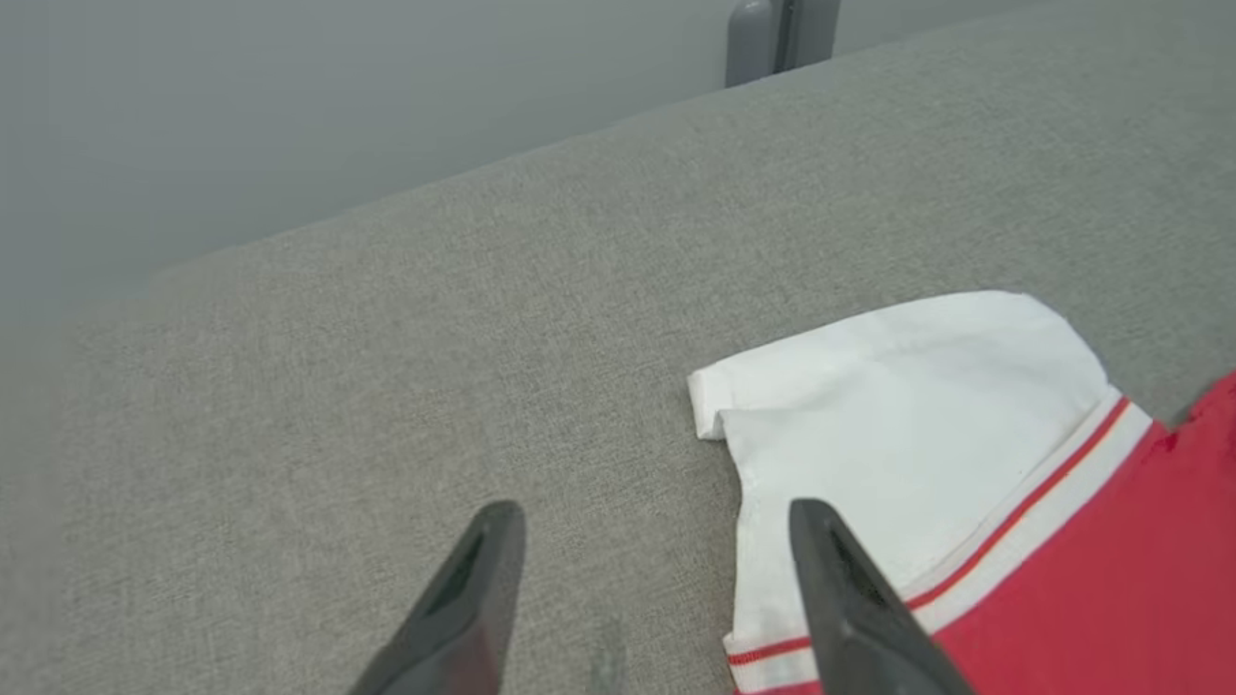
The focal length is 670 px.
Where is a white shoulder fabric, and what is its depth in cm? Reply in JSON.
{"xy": [894, 415], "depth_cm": 21.8}
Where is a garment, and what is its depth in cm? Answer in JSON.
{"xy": [1227, 600], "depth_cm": 19.4}
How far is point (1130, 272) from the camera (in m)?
0.26
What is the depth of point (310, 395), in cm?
25.8
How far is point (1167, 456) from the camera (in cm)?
21.5
